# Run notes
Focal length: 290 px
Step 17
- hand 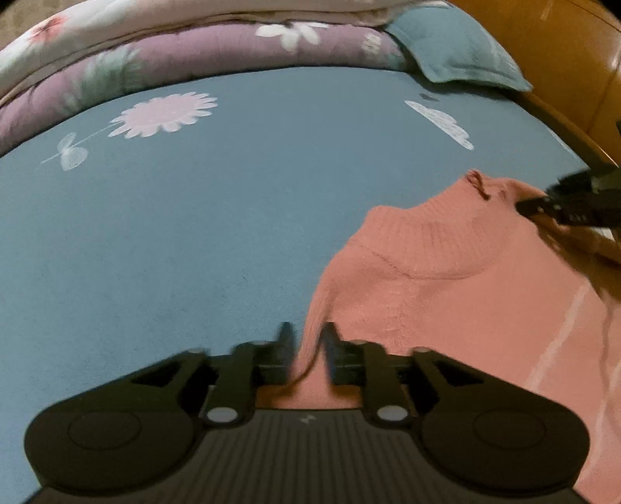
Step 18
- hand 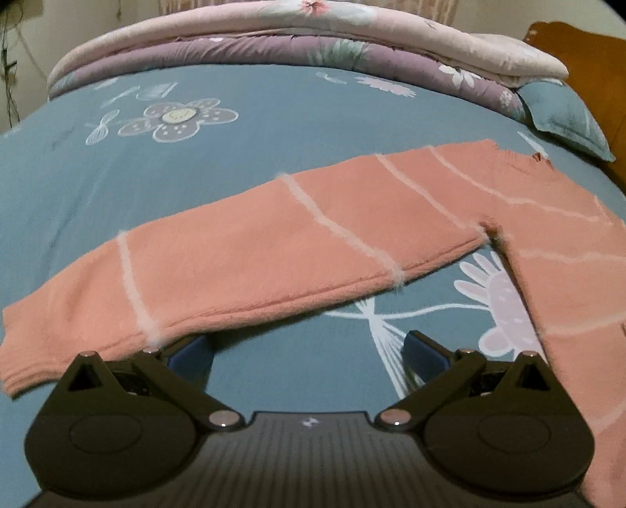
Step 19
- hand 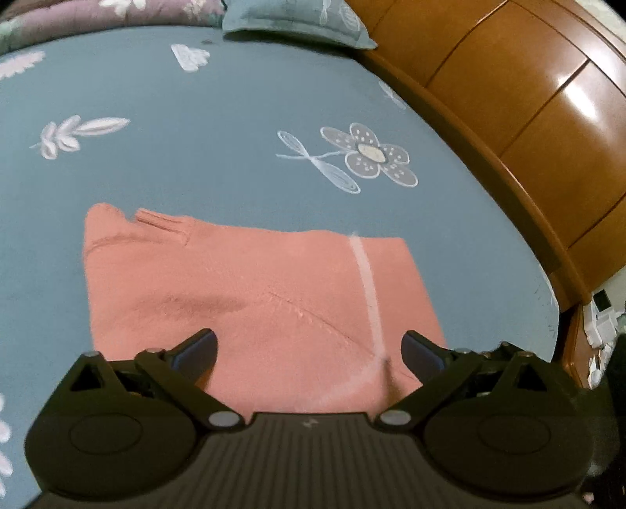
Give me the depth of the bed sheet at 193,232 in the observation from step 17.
That's 19.6 centimeters.
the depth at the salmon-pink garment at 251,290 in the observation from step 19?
16.3 centimeters from the camera.
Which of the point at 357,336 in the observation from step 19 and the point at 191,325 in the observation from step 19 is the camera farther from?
The point at 357,336 in the observation from step 19 is further.
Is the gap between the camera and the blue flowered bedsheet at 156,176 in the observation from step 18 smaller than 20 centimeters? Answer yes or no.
no
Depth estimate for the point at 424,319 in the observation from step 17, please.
The depth is 16.1 centimeters.
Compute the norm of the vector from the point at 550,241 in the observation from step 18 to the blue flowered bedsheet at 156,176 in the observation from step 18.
I get 41.4 centimeters.
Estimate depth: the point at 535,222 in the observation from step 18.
24.8 centimeters.
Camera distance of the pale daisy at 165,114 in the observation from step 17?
The pale daisy at 165,114 in the observation from step 17 sits about 30.9 centimeters away.
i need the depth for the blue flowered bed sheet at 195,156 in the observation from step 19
26.5 centimeters, roughly.
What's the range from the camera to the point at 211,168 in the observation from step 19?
It's about 26.6 centimeters away.
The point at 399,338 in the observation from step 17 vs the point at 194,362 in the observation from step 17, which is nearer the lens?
Pretty sure it's the point at 194,362 in the observation from step 17.
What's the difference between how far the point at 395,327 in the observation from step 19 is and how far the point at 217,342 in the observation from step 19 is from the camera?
It's 6.0 centimeters deeper.
